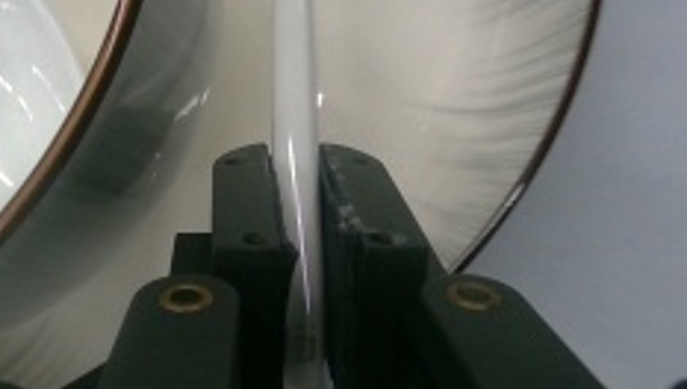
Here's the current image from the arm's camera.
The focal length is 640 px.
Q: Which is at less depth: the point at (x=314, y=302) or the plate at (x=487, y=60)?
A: point at (x=314, y=302)
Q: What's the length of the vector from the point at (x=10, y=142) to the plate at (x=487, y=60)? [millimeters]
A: 91
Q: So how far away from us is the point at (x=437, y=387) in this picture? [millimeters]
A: 77
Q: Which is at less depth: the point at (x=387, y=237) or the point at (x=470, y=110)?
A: point at (x=387, y=237)
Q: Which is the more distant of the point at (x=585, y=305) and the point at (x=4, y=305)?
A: point at (x=585, y=305)
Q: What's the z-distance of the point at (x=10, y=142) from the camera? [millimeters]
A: 117
